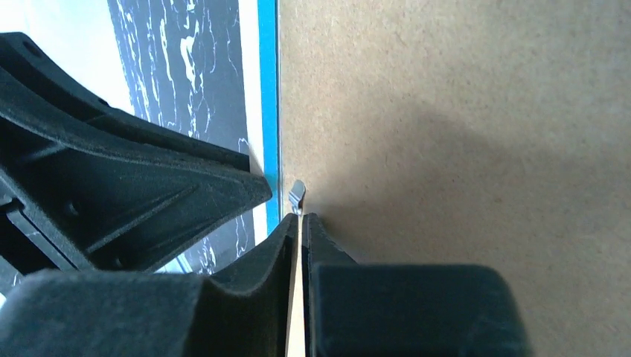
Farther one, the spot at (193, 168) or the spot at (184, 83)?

The spot at (184, 83)

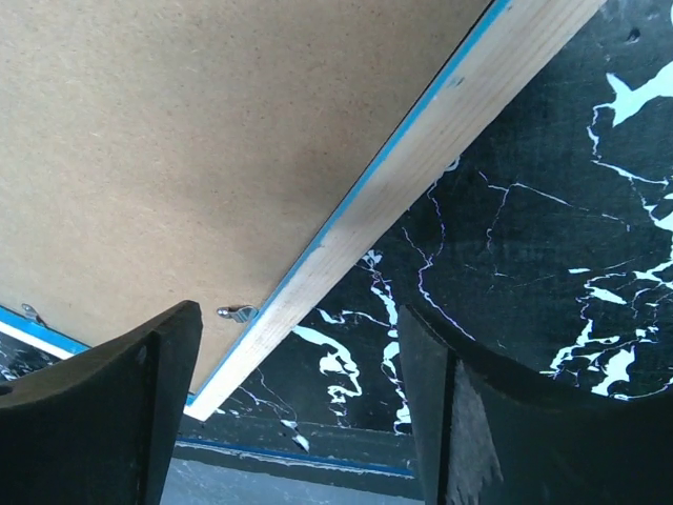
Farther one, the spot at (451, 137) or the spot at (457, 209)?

The spot at (457, 209)

